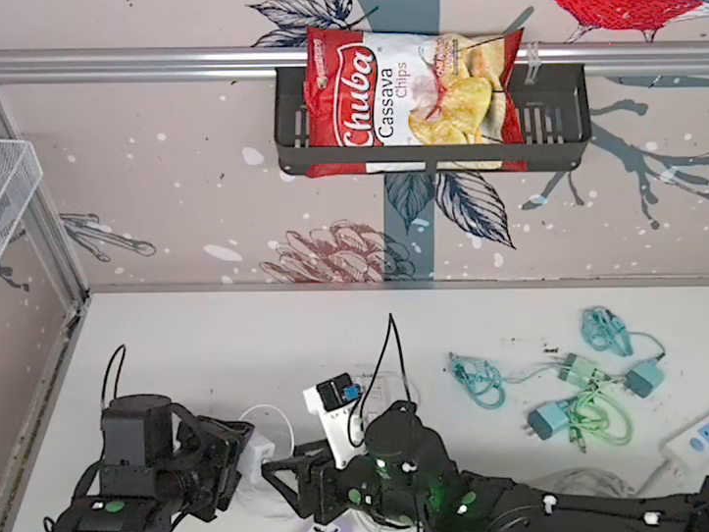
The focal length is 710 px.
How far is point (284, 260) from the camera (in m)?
1.260
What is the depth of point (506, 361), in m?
1.132
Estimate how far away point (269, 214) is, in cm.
119.6
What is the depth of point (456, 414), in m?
1.068
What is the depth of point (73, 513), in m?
0.606
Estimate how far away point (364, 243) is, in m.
1.239
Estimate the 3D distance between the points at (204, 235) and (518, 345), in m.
0.562
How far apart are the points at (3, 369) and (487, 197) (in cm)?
83.8
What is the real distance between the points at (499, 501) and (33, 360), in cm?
88.1
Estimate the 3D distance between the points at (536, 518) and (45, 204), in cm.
94.3
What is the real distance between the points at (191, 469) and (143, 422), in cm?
10.4
